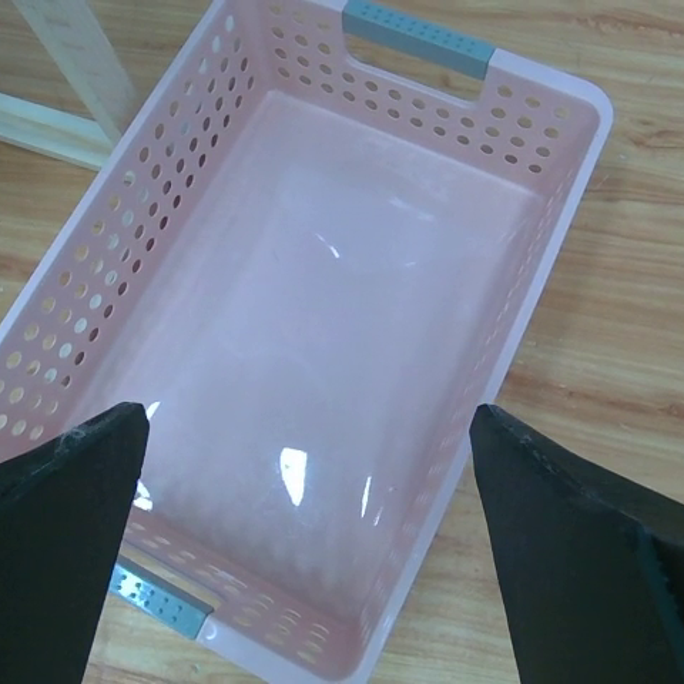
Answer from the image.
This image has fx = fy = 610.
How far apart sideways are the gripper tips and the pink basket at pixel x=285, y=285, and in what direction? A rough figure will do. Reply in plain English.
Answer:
Lining my fingers up with the pink basket takes a sideways move of 2 centimetres to the left.
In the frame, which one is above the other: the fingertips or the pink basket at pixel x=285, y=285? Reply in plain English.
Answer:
The pink basket at pixel x=285, y=285 appears above the fingertips in the frame.
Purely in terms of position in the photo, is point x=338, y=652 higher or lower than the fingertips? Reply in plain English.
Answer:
In the photo, point x=338, y=652 appears lower than the fingertips.
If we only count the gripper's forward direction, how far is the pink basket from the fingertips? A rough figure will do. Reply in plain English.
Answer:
The approach-axis offset between the TCP and the pink basket is 17 centimetres.
